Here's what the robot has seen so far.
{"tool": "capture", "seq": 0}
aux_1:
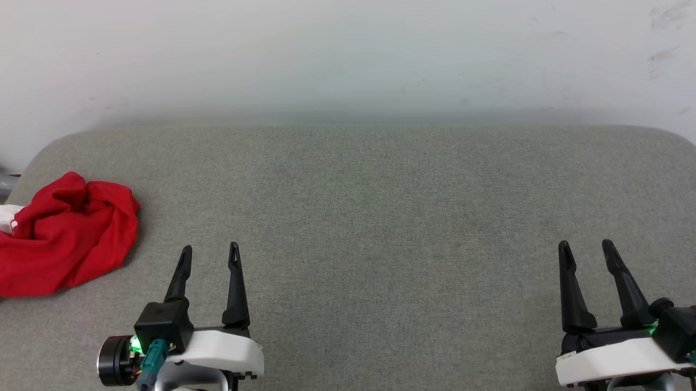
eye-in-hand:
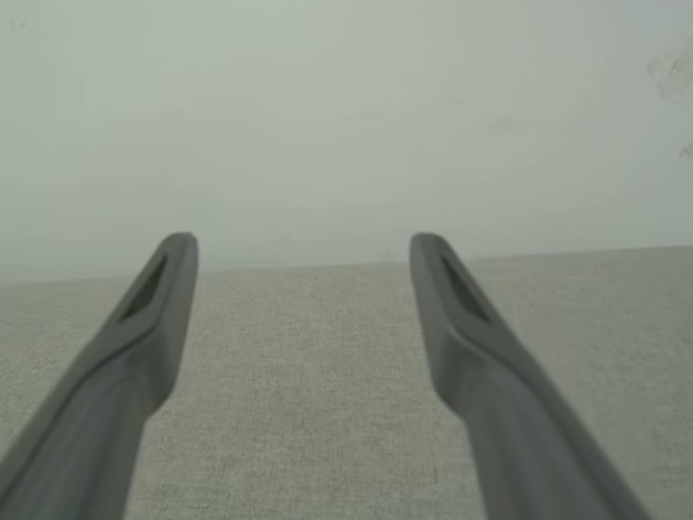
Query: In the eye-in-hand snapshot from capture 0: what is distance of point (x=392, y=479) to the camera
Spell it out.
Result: eleven inches
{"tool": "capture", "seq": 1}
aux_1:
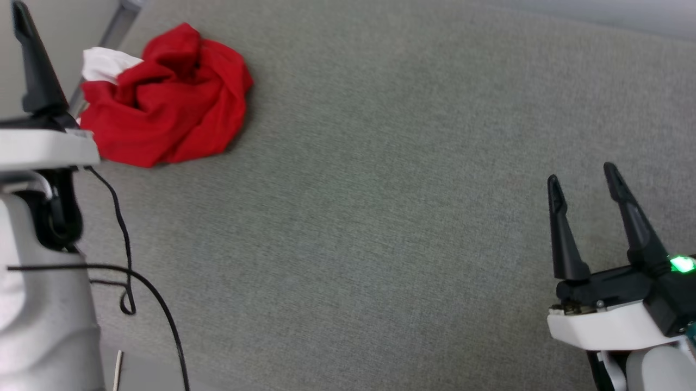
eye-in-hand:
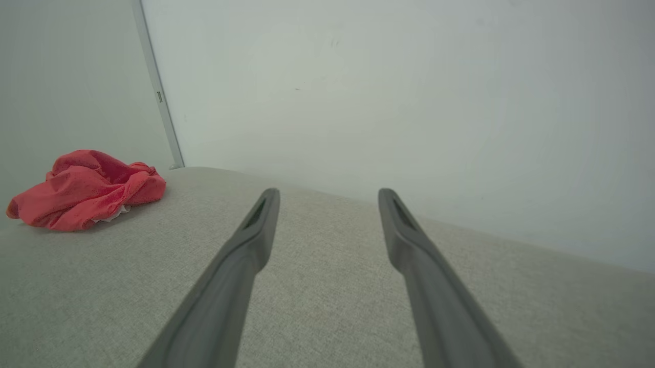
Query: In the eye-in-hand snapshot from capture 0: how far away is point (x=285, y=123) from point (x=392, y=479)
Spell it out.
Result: eighteen inches
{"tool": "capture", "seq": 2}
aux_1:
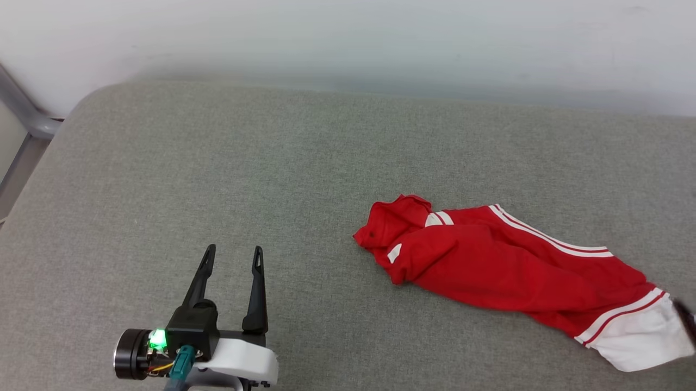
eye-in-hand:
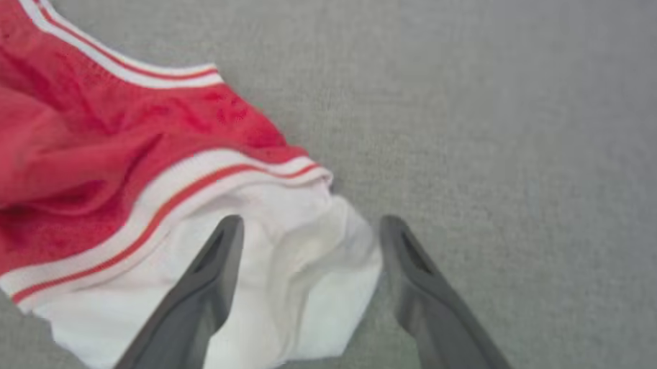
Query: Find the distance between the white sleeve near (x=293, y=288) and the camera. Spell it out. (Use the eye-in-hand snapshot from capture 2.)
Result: six inches
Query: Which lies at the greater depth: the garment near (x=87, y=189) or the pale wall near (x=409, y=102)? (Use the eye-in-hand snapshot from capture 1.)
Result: the pale wall
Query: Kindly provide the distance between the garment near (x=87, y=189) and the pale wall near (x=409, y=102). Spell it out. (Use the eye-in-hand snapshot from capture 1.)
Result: twenty-two inches
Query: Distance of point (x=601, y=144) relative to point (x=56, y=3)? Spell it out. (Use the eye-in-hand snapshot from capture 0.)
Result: twenty-five inches
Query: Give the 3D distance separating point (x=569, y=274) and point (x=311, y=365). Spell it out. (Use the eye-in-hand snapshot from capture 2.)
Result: five inches
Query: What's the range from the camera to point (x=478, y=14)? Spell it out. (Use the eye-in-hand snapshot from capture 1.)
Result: fifteen inches
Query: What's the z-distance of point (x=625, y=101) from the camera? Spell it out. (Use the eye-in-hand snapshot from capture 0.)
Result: twenty-three inches
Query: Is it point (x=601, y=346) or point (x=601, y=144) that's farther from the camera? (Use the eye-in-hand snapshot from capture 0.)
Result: point (x=601, y=144)
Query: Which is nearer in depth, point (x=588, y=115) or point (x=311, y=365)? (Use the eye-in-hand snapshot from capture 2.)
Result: point (x=311, y=365)
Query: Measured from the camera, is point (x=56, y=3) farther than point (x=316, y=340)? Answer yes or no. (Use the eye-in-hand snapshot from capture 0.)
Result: yes
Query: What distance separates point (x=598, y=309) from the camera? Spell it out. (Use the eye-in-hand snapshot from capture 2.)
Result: six inches
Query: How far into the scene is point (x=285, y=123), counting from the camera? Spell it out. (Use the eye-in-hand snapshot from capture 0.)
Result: twenty-four inches
